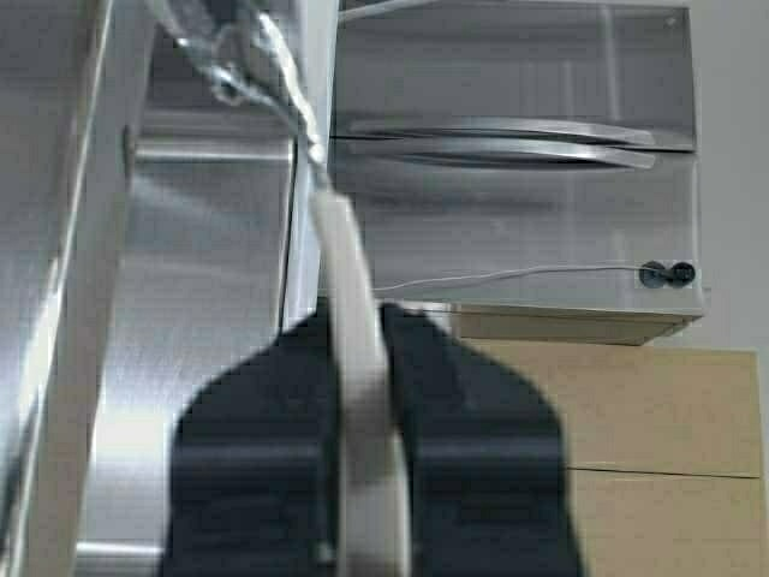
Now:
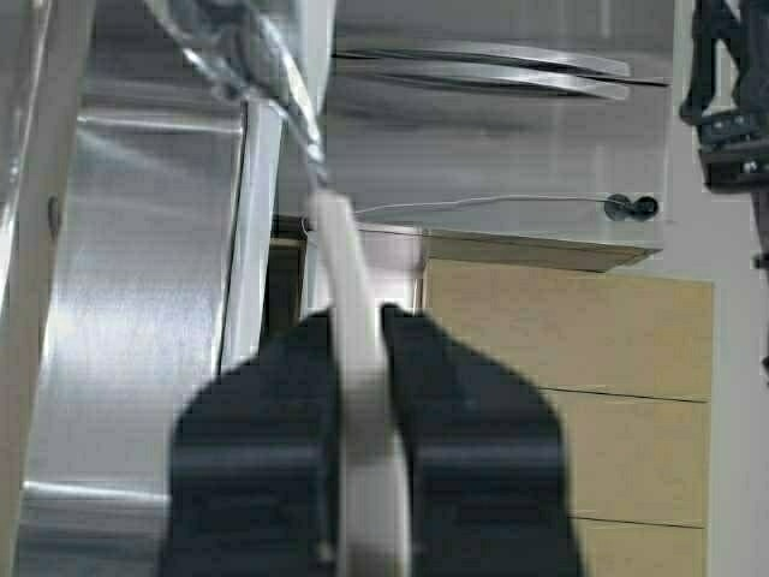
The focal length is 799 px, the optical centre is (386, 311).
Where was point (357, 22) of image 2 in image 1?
[379, 110]
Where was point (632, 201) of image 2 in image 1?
[668, 268]
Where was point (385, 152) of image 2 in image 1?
[410, 229]
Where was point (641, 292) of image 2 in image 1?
[679, 365]
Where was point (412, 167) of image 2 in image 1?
[439, 244]
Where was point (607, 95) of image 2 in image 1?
[632, 166]
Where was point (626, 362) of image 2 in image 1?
[671, 438]
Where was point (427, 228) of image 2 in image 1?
[455, 304]
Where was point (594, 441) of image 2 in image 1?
[644, 524]
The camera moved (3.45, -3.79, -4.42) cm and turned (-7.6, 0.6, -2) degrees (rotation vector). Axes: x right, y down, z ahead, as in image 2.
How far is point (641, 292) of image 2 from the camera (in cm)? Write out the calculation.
In image 1: (679, 365)
Lens distortion: small
With the camera's turn undone = (679, 365) rotated by (7.6, -0.6, 2) degrees = (669, 269)
Disparity in x = 669 − 641 = 28 px
Pixels from centre = 669 − 386 = 283 px
Depth = (focal length × move right − pixels from centre × move ahead) / disparity = (799 × 3.45 − 283 × (-4.42)) / 28 = (2756.55 − (-1250.86)) / 28 = 4007.41 / 28 = 143.1 cm
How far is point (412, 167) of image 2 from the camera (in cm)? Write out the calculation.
In image 1: (439, 244)
Lens distortion: small
With the camera's turn undone = (439, 244) rotated by (7.6, -0.6, 2) degrees = (436, 137)
Disparity in y = 137 − 167 = -30 px
Pixels from centre = 137 − 311 = -174 px
Depth = (focal length × move down − pixels from centre × move ahead) / disparity = (799 × (-3.79) − (-174) × (-4.42)) / (-30) = (-3028.21 − 769.08) / (-30) = -3797.29 / (-30) = 126.6 cm
